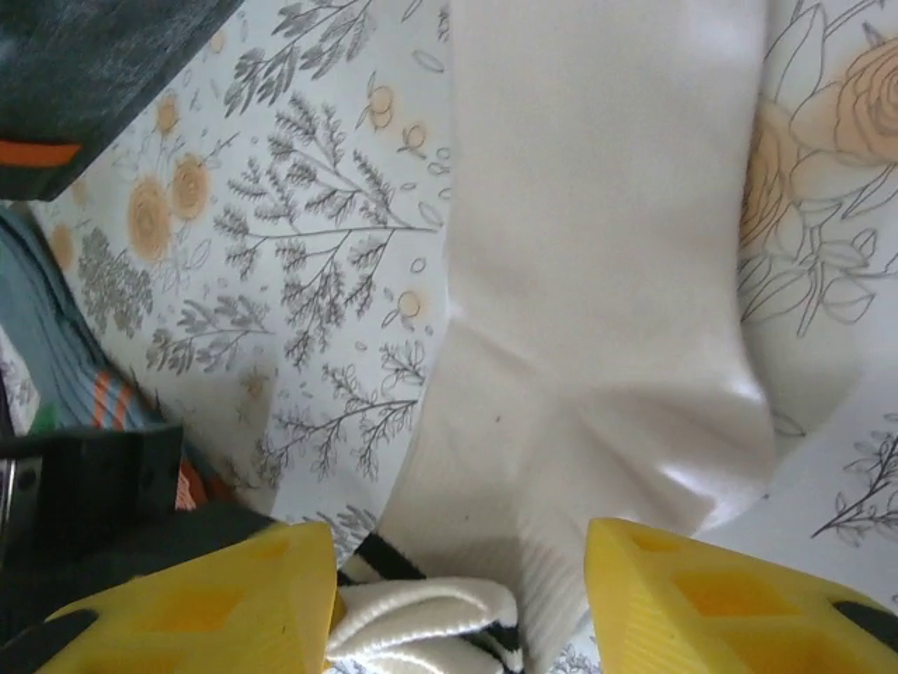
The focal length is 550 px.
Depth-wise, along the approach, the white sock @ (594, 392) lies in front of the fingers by 6 cm.
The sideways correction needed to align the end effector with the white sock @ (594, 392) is 4 cm right.
